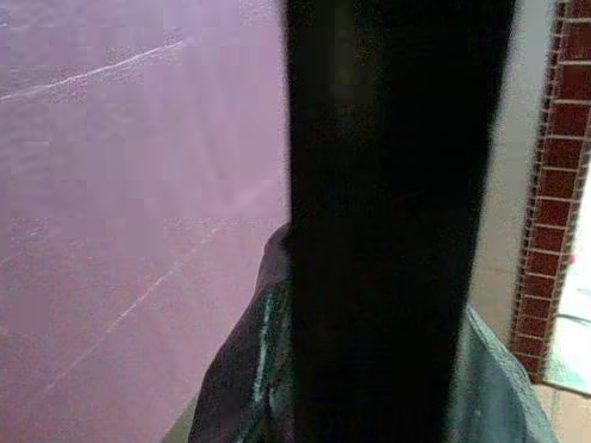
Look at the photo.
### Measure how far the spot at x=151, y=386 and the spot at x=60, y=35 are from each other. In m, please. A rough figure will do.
approx. 0.29 m

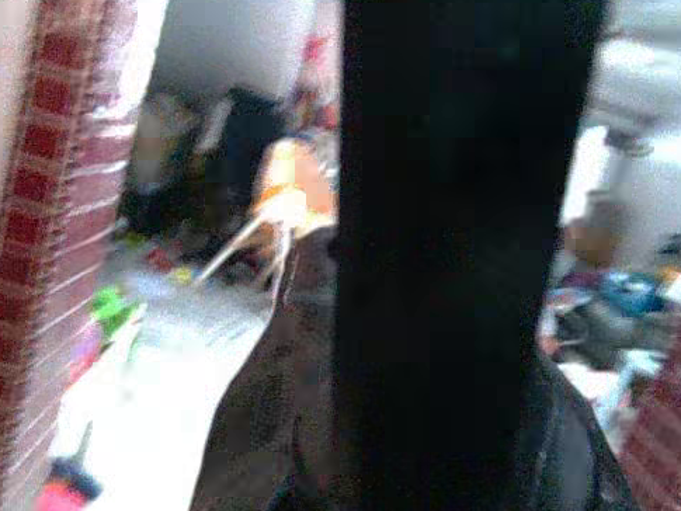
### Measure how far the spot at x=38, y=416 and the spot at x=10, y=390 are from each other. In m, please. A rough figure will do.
approx. 0.07 m

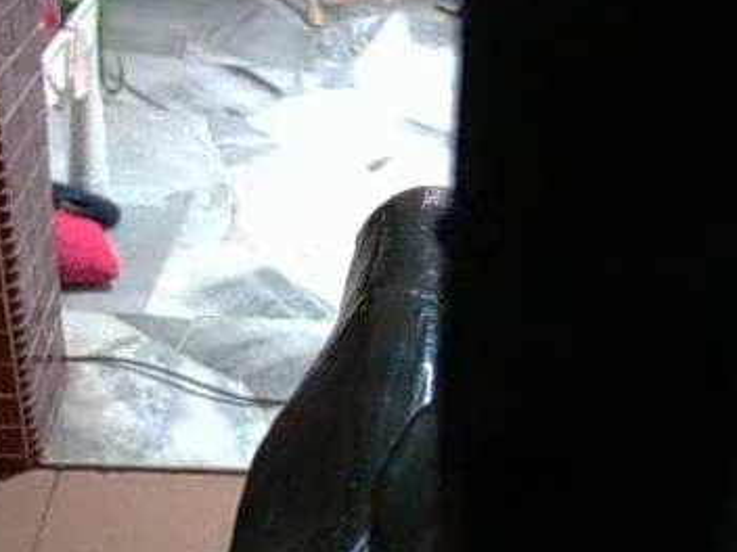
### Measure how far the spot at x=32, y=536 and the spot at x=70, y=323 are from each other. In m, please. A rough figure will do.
approx. 0.38 m

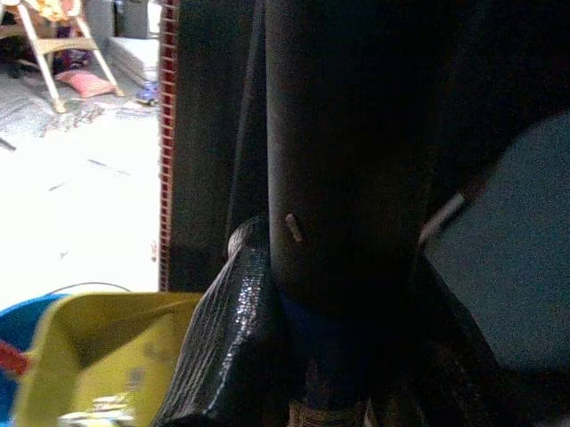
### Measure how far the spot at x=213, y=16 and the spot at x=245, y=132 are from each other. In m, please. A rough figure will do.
approx. 0.20 m

